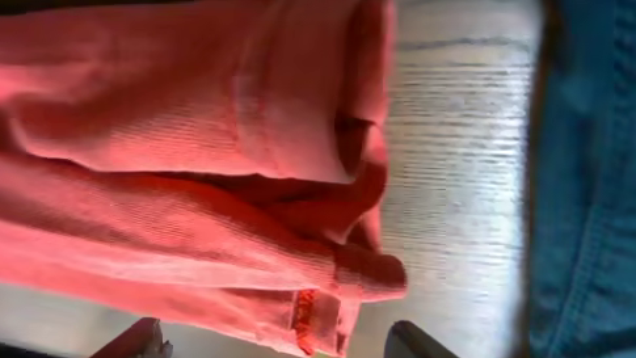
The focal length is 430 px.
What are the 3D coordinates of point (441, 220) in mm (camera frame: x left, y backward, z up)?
(-38, -136, -13)

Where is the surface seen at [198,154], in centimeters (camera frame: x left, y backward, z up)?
(2.5, -8.6, 0.5)

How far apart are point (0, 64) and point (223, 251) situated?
71 mm

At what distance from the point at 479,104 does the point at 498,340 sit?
0.394ft

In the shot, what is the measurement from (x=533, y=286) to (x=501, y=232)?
0.018m

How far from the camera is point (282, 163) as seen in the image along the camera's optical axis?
0.267 feet

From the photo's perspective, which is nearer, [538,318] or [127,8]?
[127,8]

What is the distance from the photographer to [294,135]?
0.077m

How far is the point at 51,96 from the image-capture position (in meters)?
0.098

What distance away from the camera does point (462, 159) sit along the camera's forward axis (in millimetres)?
117

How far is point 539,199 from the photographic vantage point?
0.355ft

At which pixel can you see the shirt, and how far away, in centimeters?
(121, 121), 9.0 centimeters

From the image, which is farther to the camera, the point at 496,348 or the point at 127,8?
the point at 496,348

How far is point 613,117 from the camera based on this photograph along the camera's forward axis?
80 millimetres

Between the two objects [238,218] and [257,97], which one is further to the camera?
[238,218]

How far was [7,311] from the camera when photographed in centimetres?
31.1

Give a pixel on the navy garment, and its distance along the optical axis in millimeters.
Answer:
(618, 186), 89 millimeters

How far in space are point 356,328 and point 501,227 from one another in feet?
0.314

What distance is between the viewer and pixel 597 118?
83 mm
